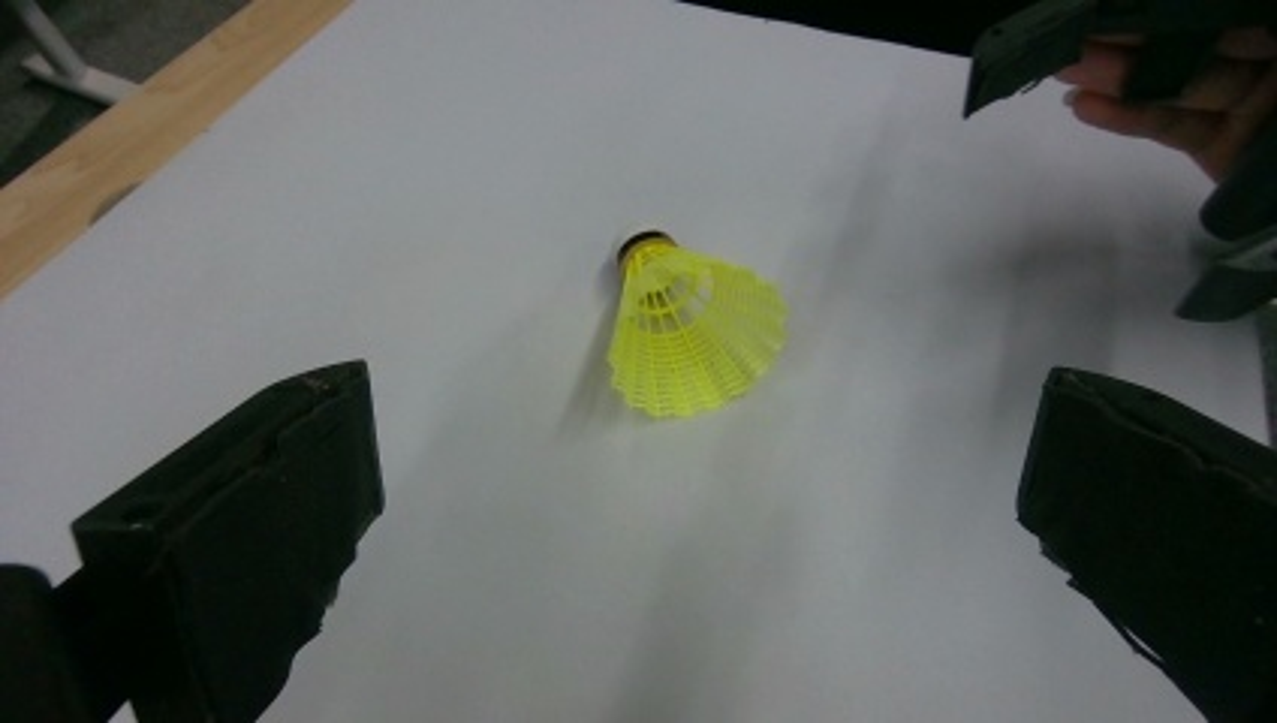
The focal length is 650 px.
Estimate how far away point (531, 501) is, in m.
0.23
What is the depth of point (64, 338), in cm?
27.0
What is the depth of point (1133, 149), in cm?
32.4
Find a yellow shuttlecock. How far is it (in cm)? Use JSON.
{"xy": [712, 359], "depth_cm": 25.0}
